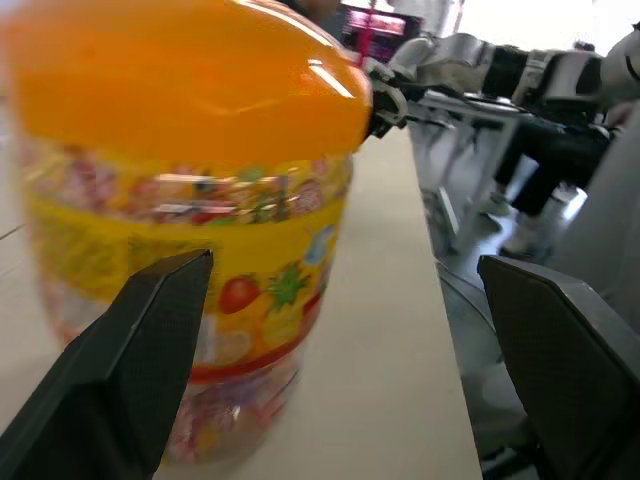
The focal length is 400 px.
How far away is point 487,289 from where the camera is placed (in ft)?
0.32

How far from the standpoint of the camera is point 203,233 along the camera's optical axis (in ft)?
0.34

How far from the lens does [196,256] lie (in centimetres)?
8.9

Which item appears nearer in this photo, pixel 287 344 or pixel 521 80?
pixel 287 344

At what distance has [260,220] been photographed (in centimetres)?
11.0

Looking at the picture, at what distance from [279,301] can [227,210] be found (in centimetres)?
4.0

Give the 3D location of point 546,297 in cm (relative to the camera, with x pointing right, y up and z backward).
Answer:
(4.2, -1.0, -7.3)

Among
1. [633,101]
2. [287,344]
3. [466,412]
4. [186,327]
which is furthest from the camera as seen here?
[633,101]

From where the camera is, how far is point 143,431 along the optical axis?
2.46 inches

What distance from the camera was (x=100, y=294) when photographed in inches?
4.33

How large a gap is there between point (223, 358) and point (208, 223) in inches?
2.13

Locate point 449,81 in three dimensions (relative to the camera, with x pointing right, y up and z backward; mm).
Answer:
(155, 191, -462)

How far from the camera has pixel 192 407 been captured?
0.500 feet

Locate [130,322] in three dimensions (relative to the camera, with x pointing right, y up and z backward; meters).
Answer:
(-0.030, -0.013, -0.062)

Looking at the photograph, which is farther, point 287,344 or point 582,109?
point 582,109

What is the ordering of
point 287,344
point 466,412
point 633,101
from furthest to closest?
point 633,101 > point 466,412 > point 287,344

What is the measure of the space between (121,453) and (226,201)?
0.201 ft

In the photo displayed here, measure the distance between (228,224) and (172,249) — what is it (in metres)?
0.02

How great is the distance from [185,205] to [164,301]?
37 mm

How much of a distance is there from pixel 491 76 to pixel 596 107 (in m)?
0.11

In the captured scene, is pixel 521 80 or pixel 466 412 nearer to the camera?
pixel 466 412

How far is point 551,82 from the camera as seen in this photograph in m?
0.42

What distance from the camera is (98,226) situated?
0.10 meters
